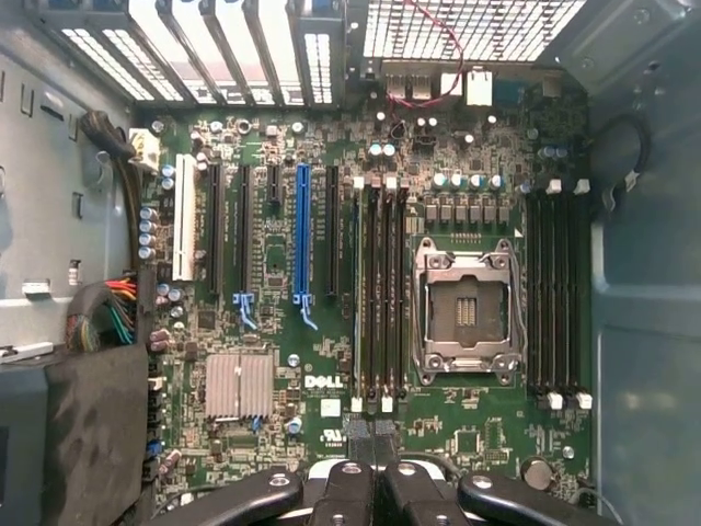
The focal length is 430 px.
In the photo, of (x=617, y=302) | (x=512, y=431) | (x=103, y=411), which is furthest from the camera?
(x=512, y=431)

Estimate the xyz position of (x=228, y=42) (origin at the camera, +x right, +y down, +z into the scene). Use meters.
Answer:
(-0.065, -0.121, 0.230)

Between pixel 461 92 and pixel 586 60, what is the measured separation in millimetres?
75

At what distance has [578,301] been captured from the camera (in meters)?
0.309

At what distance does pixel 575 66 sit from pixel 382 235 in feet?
0.526

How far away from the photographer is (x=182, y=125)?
31.3cm

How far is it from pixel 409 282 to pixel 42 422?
223 mm

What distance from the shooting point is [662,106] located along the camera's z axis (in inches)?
9.73

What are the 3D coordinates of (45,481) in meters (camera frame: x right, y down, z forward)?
(-0.133, 0.094, 0.187)

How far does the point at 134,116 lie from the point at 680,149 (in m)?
0.349

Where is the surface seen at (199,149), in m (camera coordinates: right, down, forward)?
(-0.108, -0.086, 0.311)

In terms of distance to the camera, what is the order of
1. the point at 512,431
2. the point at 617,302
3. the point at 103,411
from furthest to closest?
1. the point at 512,431
2. the point at 617,302
3. the point at 103,411

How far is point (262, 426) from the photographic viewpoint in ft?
0.996

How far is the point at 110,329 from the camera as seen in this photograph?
280 millimetres

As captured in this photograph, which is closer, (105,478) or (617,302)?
(105,478)

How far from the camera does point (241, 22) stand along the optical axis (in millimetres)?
213

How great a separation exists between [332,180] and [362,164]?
0.027 metres

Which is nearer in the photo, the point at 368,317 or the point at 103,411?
the point at 103,411

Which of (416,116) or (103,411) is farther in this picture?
(416,116)

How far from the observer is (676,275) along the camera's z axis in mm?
239

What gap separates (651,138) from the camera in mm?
257

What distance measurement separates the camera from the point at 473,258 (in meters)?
0.308

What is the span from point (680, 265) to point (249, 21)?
26.3 centimetres
